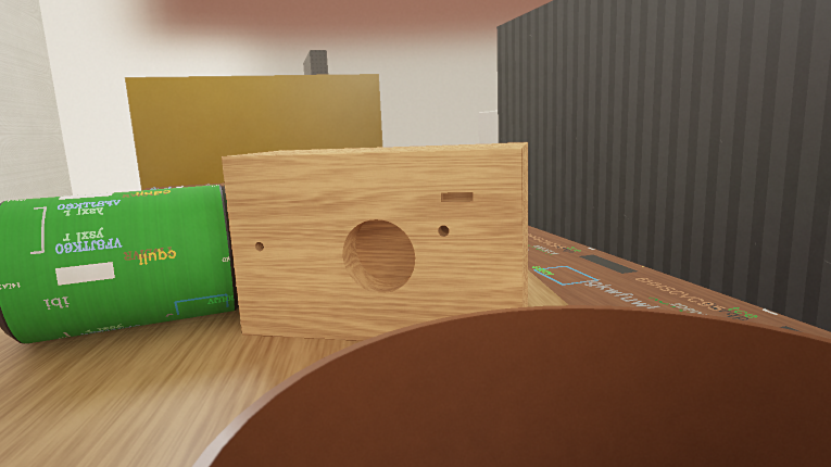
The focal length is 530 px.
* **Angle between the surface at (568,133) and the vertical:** 0°
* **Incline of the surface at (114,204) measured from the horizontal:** 28°
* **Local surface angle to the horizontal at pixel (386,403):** 88°
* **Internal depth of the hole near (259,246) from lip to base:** 0.006 m
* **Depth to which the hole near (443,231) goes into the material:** 0.008 m
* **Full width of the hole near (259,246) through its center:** 0.005 m
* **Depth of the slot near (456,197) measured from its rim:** 0.005 m
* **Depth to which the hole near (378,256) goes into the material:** 0.019 m
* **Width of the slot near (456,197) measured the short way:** 0.004 m
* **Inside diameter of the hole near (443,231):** 0.005 m
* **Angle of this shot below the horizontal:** 11°
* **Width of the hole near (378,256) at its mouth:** 0.036 m
